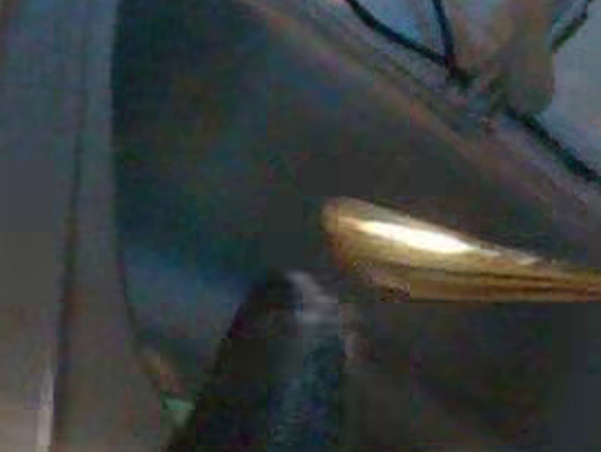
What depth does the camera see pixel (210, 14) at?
About 394 millimeters.
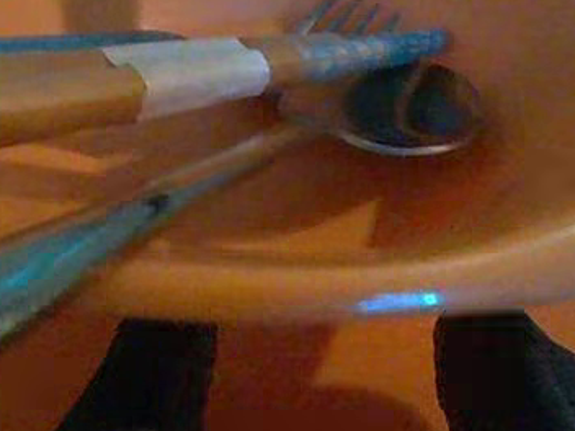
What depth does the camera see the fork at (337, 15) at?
About 148 millimeters.
